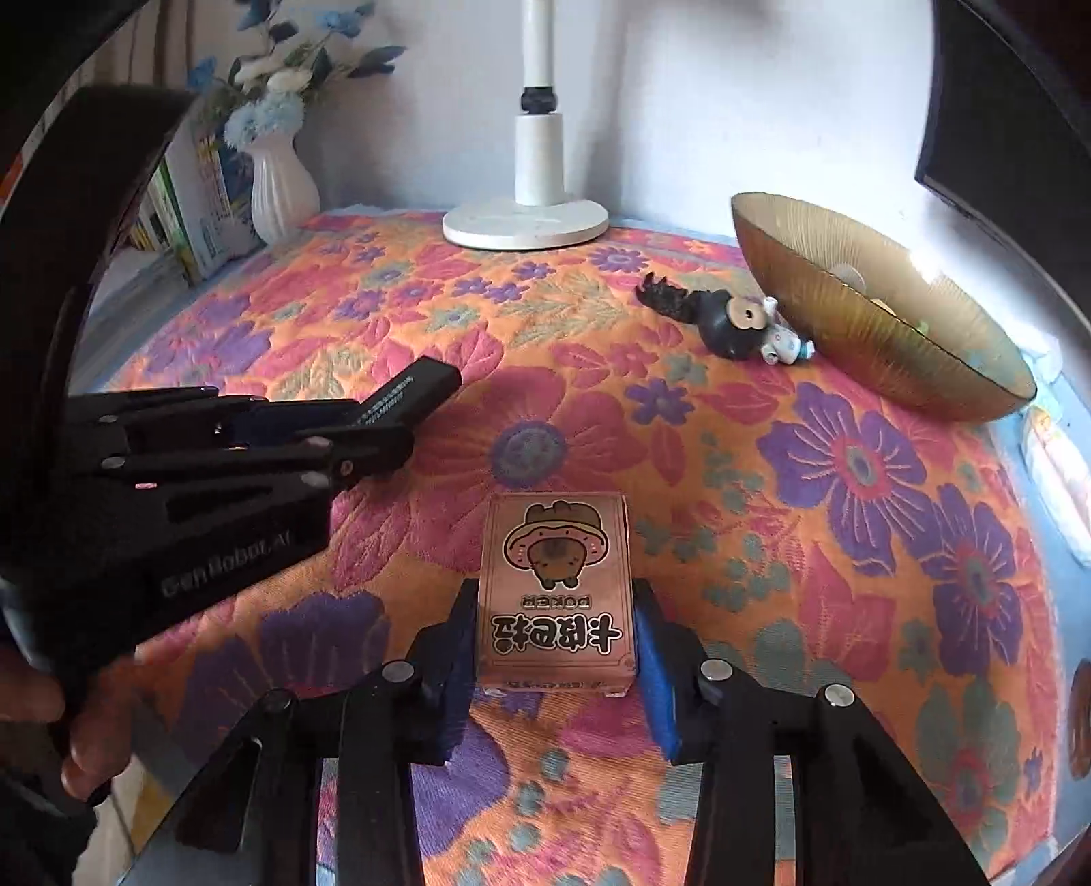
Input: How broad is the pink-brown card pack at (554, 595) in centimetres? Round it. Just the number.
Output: 4
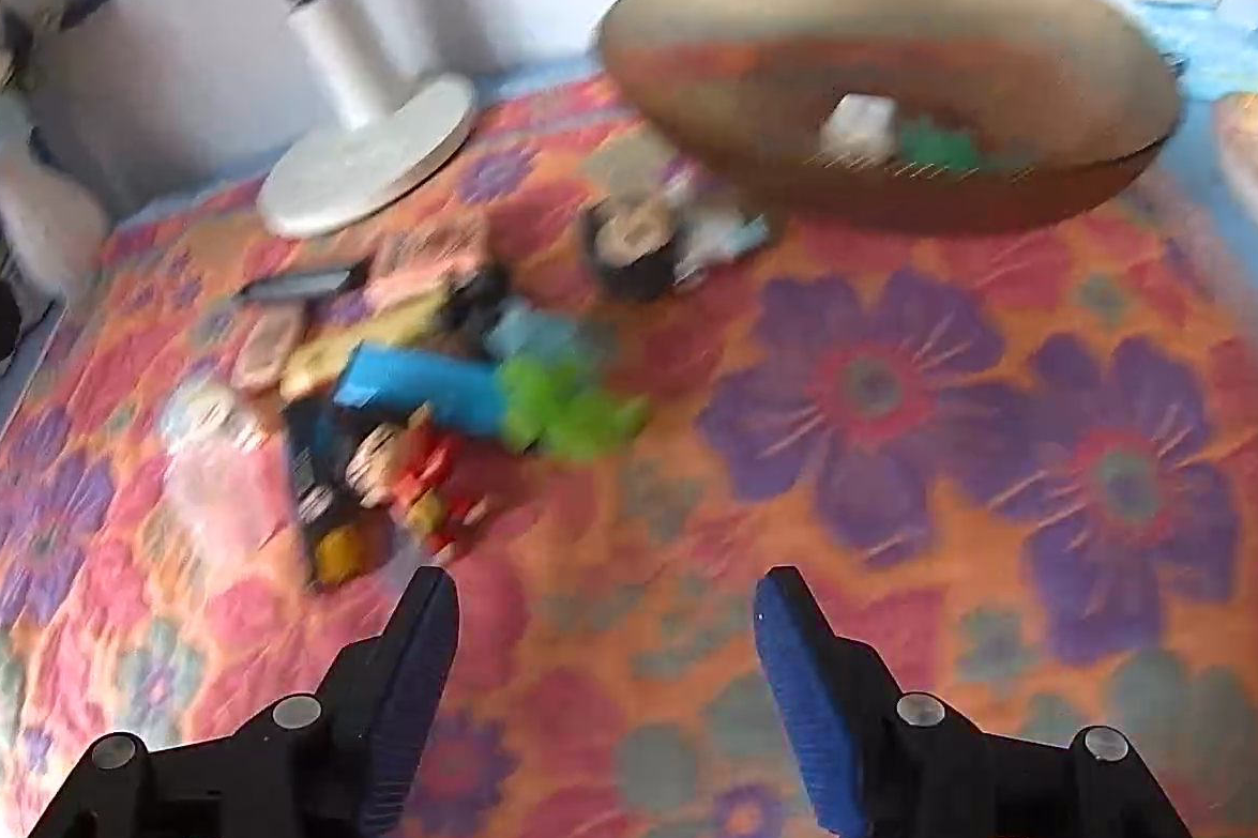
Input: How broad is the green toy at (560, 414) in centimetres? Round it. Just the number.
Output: 3
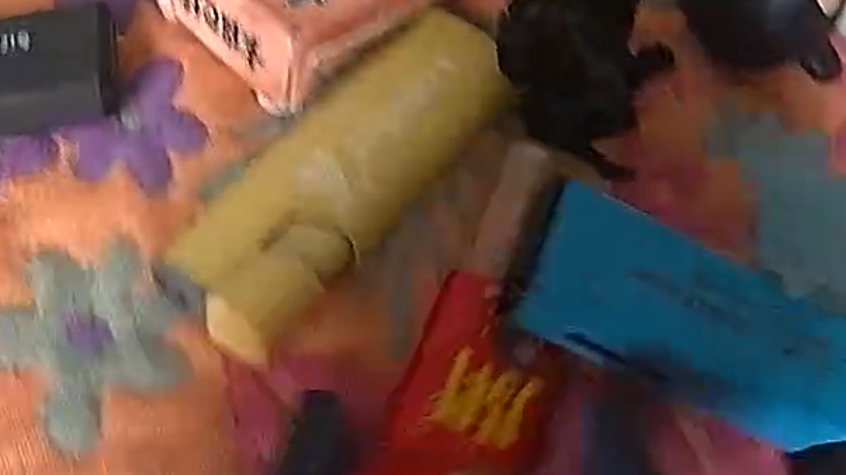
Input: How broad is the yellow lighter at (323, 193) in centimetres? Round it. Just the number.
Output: 2
